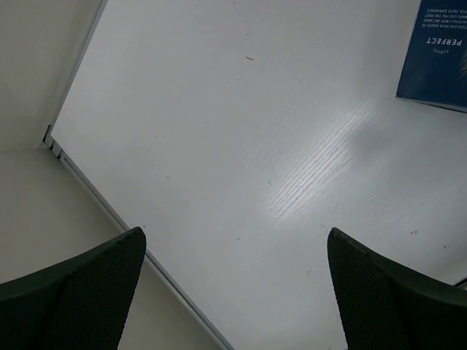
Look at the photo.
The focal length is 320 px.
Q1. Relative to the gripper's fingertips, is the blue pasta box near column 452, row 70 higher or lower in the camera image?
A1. Higher.

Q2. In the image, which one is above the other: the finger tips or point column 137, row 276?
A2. The finger tips.

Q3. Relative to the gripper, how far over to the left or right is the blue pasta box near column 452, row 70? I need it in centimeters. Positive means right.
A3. 20

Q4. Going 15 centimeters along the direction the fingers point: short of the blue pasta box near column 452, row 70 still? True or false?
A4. True.

